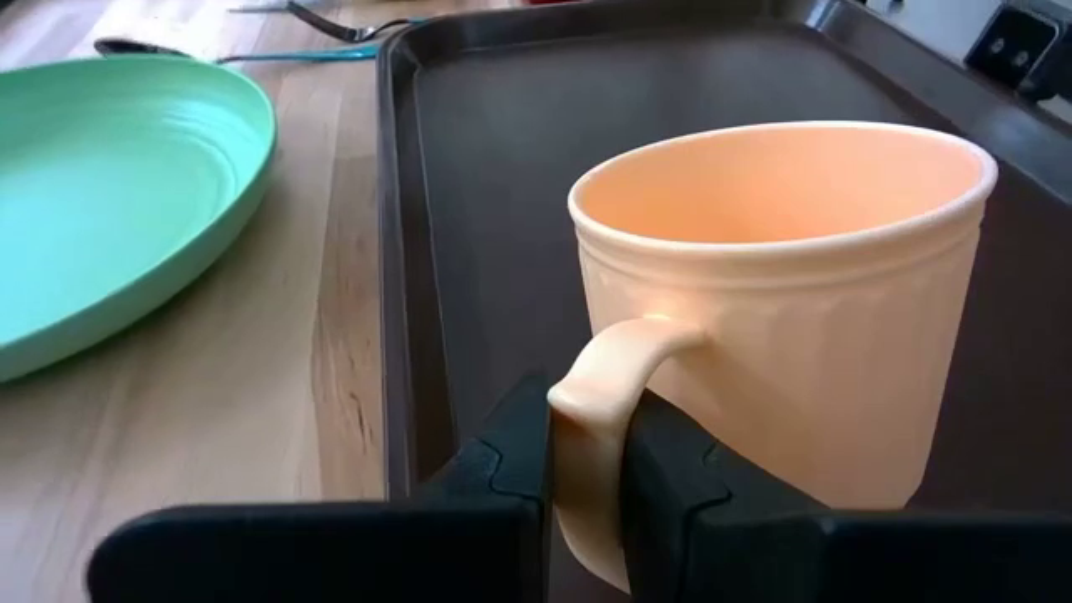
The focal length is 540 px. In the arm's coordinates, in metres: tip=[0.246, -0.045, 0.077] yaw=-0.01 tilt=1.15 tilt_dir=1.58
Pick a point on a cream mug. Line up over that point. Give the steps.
Cream mug: pixel (794, 287)
Going straight down, the gripper lands at: (589, 400)
Gap right in the image ≈ 0.035 m
Gap up in the image ≈ 0.002 m
Image right, in the arm's axes = (cos(yaw), sin(yaw)) = (cos(-0.01), sin(-0.01)) = (1.000, -0.010)
Image up, in the arm's axes = (-sin(yaw), cos(yaw)) = (0.010, 1.000)
Move = gap right × image right + gap up × image up = 0.035 × (1.000, -0.010) + 0.002 × (0.010, 1.000) = (0.035, 0.002) m
New position = tip + move = (0.246, -0.045) + (0.035, 0.002) = (0.281, -0.043) m
Distance to move = √(0.035² + 0.002²) = 0.035 m
Lined up already (within 0.02 m)? 0.035 ≥ 0.02, so no
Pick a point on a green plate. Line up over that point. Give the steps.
Green plate: pixel (139, 133)
Going straight down, the gripper lands at: (589, 400)
Gap right in the image ≈ -0.261 m
Gap up in the image ≈ 0.247 m
Image right, in the arm's axes = (cos(yaw), sin(yaw)) = (cos(-0.01), sin(-0.01)) = (1.000, -0.010)
Image up, in the arm's axes = (-sin(yaw), cos(yaw)) = (0.010, 1.000)
Move = gap right × image right + gap up × image up = -0.261 × (1.000, -0.010) + 0.247 × (0.010, 1.000) = (-0.259, 0.250) m
New position = tip + move = (0.246, -0.045) + (-0.259, 0.250) = (-0.013, 0.205) m
Distance to move = √((-0.259)² + 0.250²) = 0.360 m
Lined up already (within 0.02 m)? 0.360 ≥ 0.02, so no
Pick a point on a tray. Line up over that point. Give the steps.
Tray: pixel (526, 91)
Going straight down, the gripper lands at: (589, 400)
Gap right in the image ≈ -0.023 m
Gap up in the image ≈ 0.304 m
Image right, in the arm's axes = (cos(yaw), sin(yaw)) = (cos(-0.01), sin(-0.01)) = (1.000, -0.010)
Image up, in the arm's axes = (-sin(yaw), cos(yaw)) = (0.010, 1.000)
Move = gap right × image right + gap up × image up = -0.023 × (1.000, -0.010) + 0.304 × (0.010, 1.000) = (-0.020, 0.304) m
New position = tip + move = (0.246, -0.045) + (-0.020, 0.304) = (0.226, 0.259) m
Distance to move = √((-0.020)² + 0.304²) = 0.305 m
Lined up already (within 0.02 m)? 0.305 ≥ 0.02, so no
